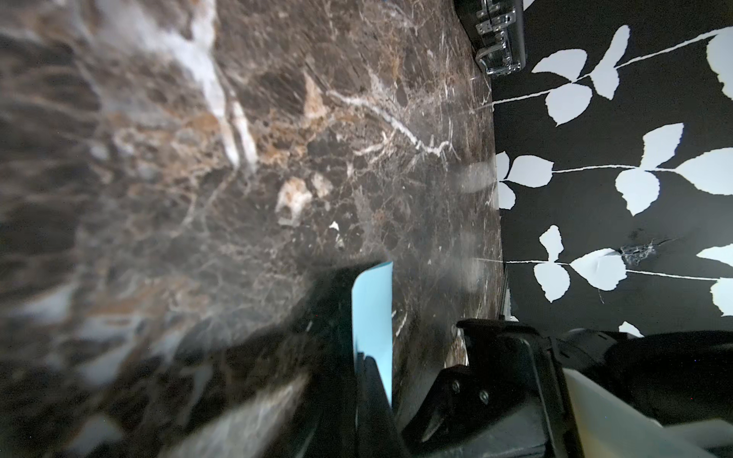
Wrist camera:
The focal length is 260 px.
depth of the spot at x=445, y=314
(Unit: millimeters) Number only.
223

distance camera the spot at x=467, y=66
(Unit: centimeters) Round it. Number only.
34

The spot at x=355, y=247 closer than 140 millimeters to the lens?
yes

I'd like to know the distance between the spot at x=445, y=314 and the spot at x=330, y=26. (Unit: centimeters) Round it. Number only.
21

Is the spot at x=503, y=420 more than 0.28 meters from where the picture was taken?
no

